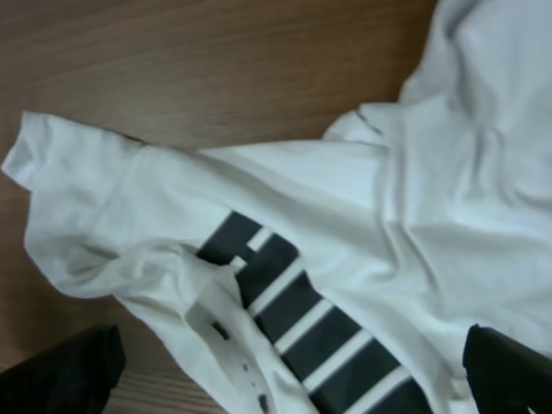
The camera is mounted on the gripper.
<question>Please report the distance between the lens and the spot at (434, 184). (Unit: metres) Answer in JSON.</question>
<answer>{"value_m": 0.206}</answer>
<question>Which has the larger depth value, the spot at (120, 70) or the spot at (242, 89)? Answer in JSON.</question>
<answer>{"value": "spot at (120, 70)"}</answer>
<question>What's the camera depth reading for the spot at (478, 151) (metres)? Answer in JSON.</question>
<answer>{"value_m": 0.197}</answer>
<question>Is it the spot at (519, 79) or the spot at (190, 170) that's farther from the camera? Answer in JSON.</question>
<answer>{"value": "spot at (190, 170)"}</answer>
<question>From the camera, how far is the spot at (534, 306) (metres)? Answer in JSON.</question>
<answer>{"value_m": 0.188}</answer>
<question>Any idea how far the spot at (534, 306) is from the spot at (434, 184) (metres)? Answer in JSON.</question>
<answer>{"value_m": 0.082}</answer>
